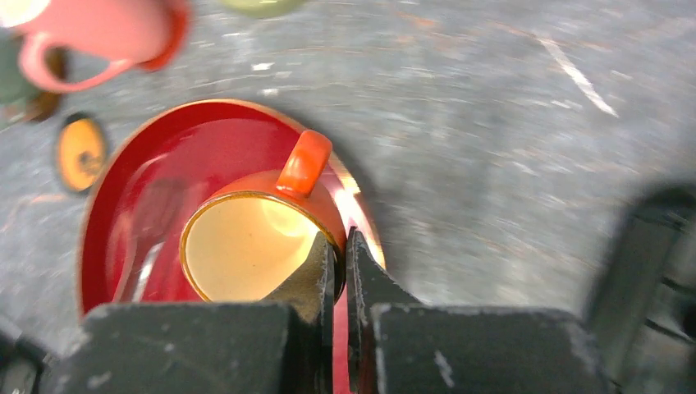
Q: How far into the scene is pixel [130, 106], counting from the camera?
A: around 35.2 centimetres
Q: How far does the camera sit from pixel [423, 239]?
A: around 25.0 centimetres
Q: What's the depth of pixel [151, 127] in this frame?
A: around 30.9 centimetres
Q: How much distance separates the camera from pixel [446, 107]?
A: around 24.6 centimetres
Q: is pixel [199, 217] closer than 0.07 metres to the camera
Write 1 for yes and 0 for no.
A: 0
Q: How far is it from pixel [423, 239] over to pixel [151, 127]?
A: around 25.0 centimetres
